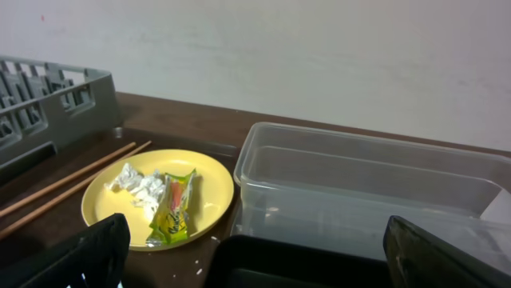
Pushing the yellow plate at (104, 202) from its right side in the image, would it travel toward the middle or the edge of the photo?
the edge
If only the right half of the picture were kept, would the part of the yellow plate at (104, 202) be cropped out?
yes
